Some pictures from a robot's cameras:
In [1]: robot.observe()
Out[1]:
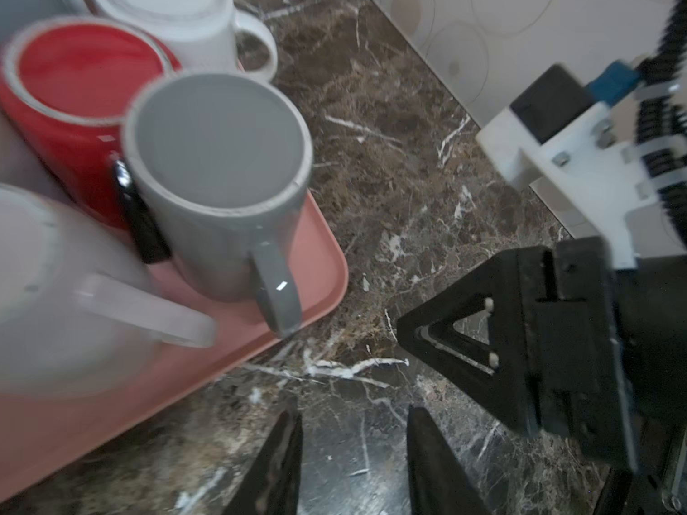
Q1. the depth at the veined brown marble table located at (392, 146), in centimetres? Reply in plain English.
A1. Depth: 32.0 cm.

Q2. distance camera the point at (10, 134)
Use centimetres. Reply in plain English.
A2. I'd estimate 15.5 cm.

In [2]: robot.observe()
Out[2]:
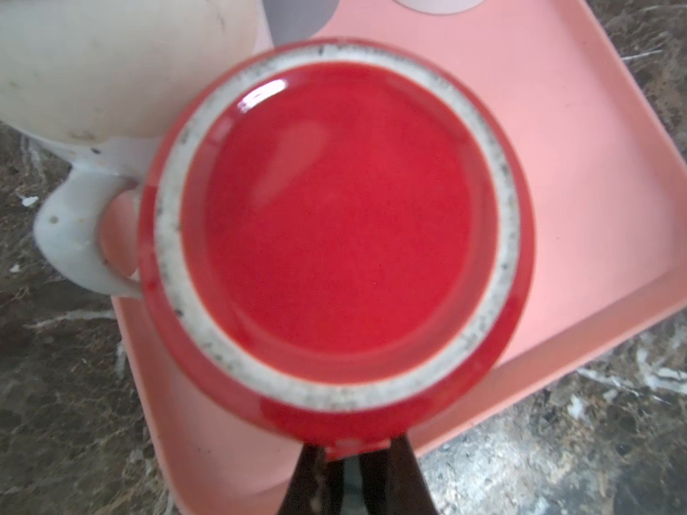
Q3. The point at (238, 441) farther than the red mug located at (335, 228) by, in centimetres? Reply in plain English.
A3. 7.1 cm farther.

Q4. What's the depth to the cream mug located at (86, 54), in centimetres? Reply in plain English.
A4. Around 6.5 cm.

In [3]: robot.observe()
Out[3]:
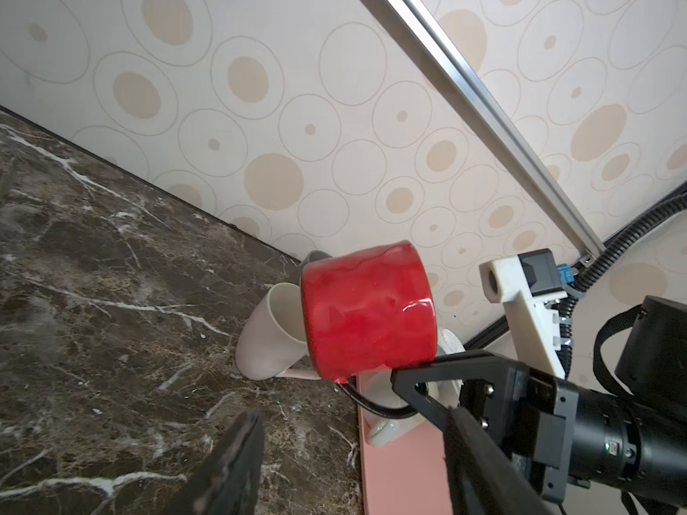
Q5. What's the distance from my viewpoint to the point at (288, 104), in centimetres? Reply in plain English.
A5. I'd say 48.5 cm.

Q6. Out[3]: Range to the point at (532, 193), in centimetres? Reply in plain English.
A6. Approximately 64.3 cm.

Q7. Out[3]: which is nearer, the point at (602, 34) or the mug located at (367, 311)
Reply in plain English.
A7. The nearer one is the mug located at (367, 311).

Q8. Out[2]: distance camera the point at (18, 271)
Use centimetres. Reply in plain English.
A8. Depth: 14.8 cm.

